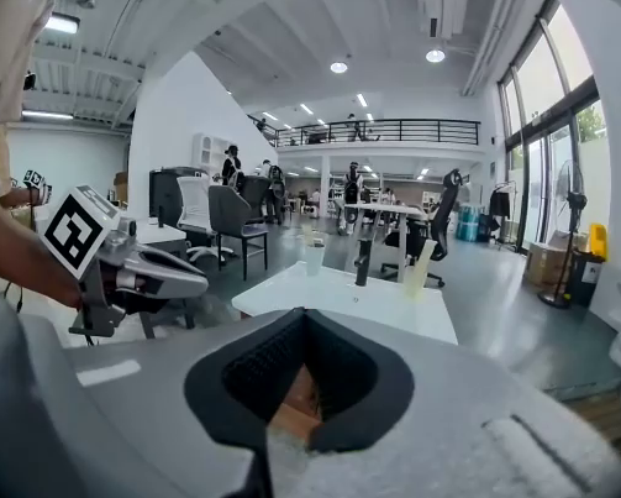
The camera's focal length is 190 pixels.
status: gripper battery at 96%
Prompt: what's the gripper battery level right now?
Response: the gripper battery is at 96%.

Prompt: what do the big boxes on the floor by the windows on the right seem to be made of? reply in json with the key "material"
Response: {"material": "cardboard"}

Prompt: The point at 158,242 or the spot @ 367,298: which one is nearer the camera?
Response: the spot @ 367,298

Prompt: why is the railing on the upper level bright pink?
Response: it isn't pink, it's black

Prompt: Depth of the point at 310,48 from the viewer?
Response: 3.84 m

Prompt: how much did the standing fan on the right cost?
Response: can't tell from the photo

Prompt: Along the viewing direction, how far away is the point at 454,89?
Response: 3.82 m

